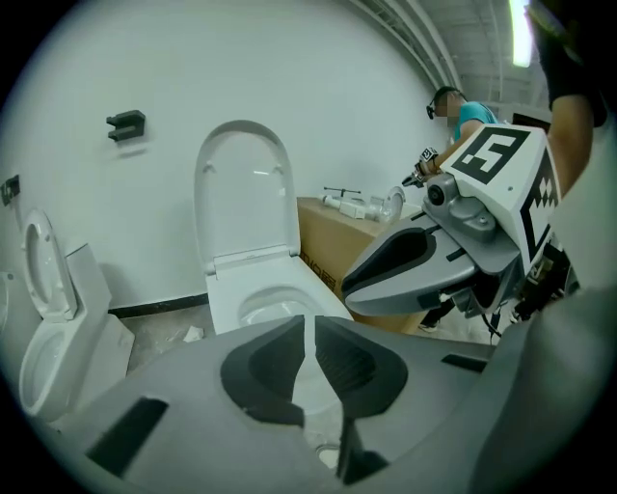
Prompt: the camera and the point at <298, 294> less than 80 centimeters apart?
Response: yes

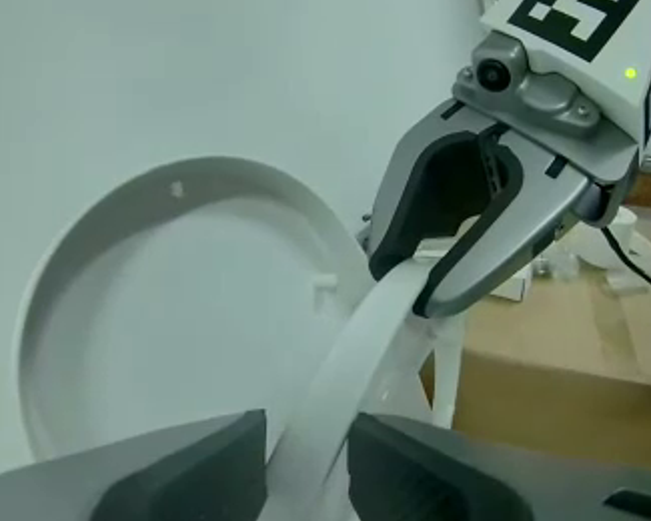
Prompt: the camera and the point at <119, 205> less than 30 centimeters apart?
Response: yes

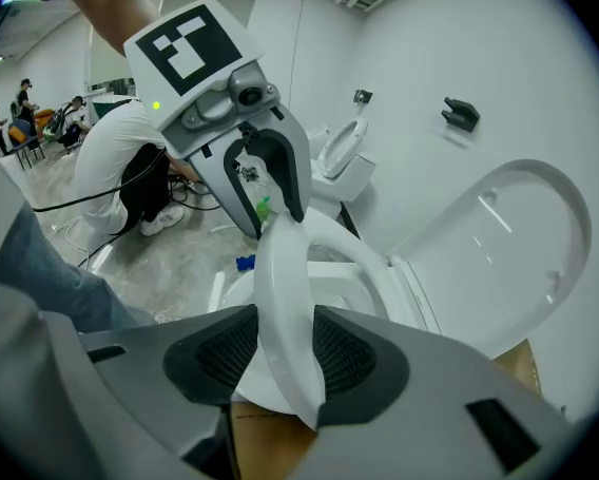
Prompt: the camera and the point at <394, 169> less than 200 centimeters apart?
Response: yes

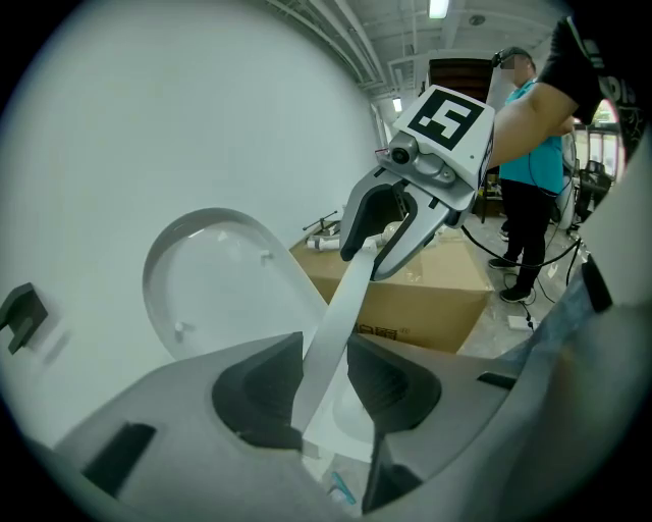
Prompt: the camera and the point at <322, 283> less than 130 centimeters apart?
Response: yes

